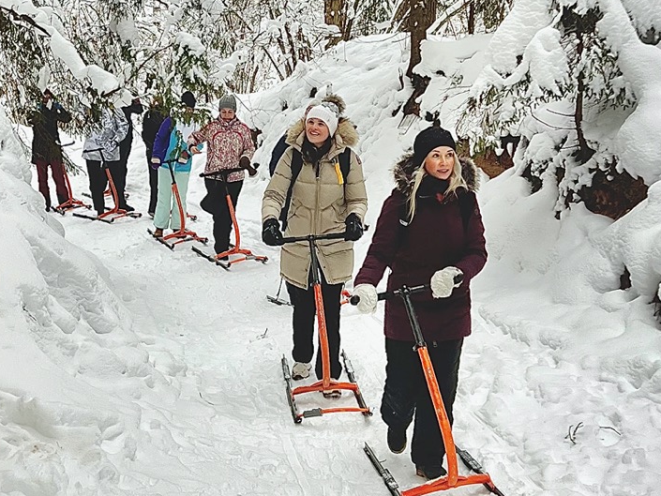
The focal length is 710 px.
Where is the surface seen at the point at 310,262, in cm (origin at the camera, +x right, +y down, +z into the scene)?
(-17, 11, 571)

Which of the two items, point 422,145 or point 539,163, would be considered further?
point 539,163

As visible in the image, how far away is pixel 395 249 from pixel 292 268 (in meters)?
1.58

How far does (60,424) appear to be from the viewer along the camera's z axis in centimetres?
440

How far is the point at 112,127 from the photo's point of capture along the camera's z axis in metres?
12.4

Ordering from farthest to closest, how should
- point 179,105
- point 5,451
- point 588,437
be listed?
1. point 179,105
2. point 588,437
3. point 5,451

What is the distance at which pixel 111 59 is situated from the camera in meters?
8.14

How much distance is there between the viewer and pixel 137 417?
195 inches

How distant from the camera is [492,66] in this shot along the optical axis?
669cm

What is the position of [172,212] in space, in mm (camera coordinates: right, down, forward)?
(-2687, -605, 11830)

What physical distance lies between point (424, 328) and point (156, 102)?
414cm

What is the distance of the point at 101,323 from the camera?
638cm

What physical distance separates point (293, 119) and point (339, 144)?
9796mm

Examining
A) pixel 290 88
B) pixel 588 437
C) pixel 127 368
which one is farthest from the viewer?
pixel 290 88

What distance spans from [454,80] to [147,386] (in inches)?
267

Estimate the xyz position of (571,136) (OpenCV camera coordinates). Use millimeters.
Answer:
(2437, -1136, 7838)

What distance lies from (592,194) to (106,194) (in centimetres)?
1109

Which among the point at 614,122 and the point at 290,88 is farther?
the point at 290,88

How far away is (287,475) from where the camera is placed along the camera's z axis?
15.0ft

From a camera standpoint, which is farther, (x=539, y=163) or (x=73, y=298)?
(x=539, y=163)

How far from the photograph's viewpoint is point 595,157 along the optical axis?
735 centimetres

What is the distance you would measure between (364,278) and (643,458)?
1.96 m

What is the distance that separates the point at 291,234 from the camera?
578 centimetres
